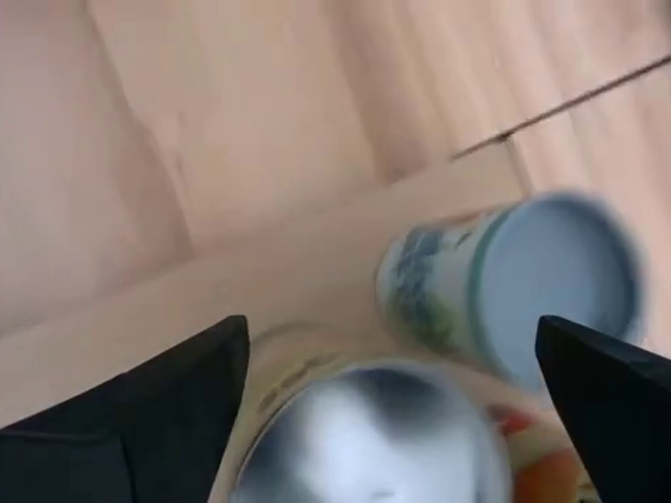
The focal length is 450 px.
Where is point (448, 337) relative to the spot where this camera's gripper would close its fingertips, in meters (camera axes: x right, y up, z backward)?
(0.023, -0.010, -0.045)

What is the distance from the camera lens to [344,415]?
4.06 inches

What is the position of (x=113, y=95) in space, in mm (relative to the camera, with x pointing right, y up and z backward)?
(-108, 76, -227)

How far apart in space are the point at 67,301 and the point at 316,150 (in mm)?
144

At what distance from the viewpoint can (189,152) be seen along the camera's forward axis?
0.234 meters

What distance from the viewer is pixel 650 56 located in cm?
32.4

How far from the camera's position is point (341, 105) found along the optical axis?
25.7 cm

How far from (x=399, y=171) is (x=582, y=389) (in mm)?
194

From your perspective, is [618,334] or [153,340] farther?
[153,340]

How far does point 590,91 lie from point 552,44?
0.141ft

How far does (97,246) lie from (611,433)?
21.9 cm

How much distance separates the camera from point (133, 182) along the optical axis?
8.93 inches

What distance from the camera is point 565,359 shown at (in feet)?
0.300

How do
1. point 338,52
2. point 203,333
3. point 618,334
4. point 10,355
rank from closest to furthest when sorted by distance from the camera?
1. point 203,333
2. point 618,334
3. point 10,355
4. point 338,52

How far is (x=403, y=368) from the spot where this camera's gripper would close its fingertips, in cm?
1.0

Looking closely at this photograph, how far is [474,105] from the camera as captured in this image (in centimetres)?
28.1

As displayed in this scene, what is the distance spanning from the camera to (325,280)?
7.97 inches

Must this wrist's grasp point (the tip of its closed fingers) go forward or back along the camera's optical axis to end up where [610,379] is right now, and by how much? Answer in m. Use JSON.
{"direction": "back", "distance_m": 0.031}

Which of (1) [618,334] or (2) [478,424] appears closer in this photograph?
(2) [478,424]

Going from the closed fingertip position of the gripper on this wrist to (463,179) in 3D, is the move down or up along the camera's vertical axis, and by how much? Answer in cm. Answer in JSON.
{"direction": "up", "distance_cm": 5.5}

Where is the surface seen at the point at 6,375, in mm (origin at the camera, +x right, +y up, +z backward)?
(-120, -45, -170)

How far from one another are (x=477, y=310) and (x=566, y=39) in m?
0.265

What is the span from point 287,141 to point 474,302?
15.4cm

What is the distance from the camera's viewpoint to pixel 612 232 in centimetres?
14.5

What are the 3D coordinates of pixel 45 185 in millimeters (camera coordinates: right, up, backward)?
(-135, 31, -217)

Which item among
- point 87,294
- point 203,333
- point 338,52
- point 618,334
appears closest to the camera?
point 203,333
